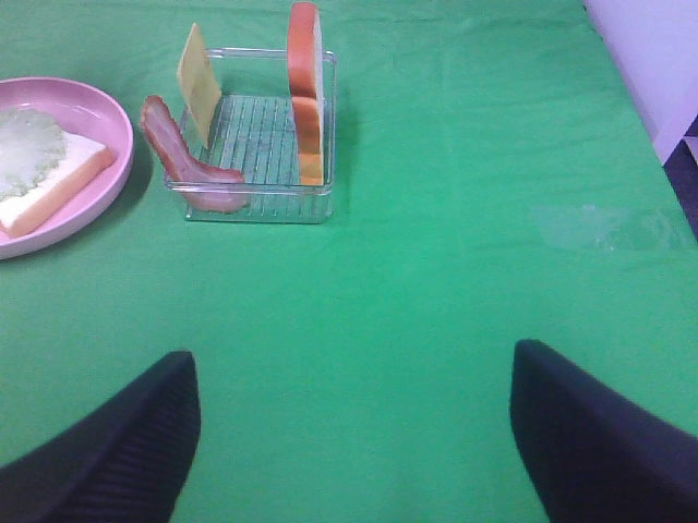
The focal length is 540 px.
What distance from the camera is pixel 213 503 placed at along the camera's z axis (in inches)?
12.73

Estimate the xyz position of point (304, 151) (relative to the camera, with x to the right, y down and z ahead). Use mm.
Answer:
(-37, -74, 448)

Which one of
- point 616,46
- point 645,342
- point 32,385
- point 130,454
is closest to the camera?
point 130,454

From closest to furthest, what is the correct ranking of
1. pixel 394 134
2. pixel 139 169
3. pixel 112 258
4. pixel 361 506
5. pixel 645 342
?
pixel 361 506 < pixel 645 342 < pixel 112 258 < pixel 139 169 < pixel 394 134

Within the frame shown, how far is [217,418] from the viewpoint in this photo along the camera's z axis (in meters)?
0.35

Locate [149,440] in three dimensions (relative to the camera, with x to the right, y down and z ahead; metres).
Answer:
(-0.034, 0.034, 0.093)

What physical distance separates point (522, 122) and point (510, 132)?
2.1 centimetres

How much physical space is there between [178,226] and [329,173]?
0.440ft

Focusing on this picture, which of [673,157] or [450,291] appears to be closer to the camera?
[450,291]

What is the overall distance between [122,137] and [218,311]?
20.0cm

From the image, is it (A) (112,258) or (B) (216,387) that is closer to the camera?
(B) (216,387)

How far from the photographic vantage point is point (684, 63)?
1.698 feet

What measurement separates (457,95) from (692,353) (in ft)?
1.06

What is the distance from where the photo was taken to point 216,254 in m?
0.44

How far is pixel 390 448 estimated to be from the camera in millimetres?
346

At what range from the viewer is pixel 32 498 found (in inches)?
2.60

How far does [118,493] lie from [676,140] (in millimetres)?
604

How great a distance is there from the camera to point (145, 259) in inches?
16.93

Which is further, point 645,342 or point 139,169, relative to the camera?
point 139,169

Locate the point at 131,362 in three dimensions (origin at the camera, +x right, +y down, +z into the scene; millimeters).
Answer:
(-149, 82, 376)

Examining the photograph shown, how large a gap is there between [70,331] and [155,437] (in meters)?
0.34

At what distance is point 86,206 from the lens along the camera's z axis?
1.389 ft

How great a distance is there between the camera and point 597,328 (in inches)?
15.94
